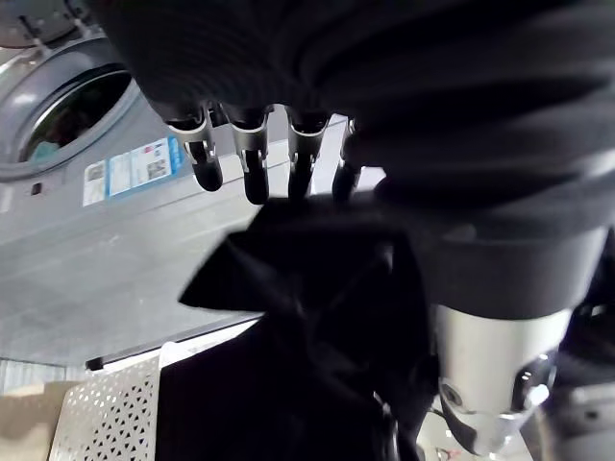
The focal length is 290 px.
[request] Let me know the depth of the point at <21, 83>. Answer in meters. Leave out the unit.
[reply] 0.500
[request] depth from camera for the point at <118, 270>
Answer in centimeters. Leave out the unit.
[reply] 41.6
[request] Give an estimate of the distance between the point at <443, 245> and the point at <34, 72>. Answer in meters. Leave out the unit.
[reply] 0.750
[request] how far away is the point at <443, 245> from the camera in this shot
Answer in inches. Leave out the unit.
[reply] 2.4
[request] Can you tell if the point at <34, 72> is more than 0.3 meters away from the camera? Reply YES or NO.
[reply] YES
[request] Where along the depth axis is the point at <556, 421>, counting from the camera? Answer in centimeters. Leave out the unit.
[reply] 13.0
